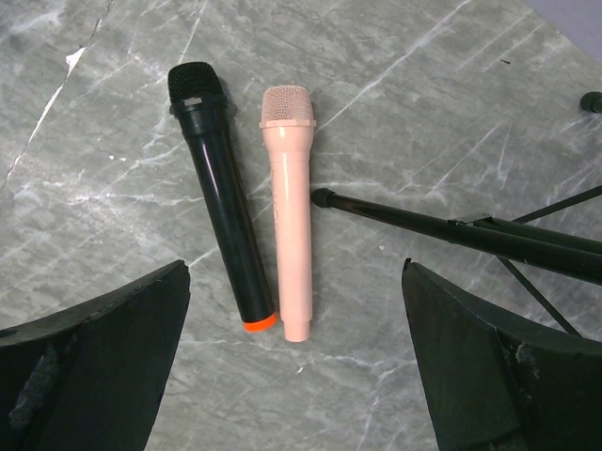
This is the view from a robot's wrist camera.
estimated depth of the spot at <170, 158>	34.8 centimetres
estimated depth of the spot at <33, 38>	32.5 centimetres
estimated depth of the black microphone at <220, 197>	32.0 centimetres
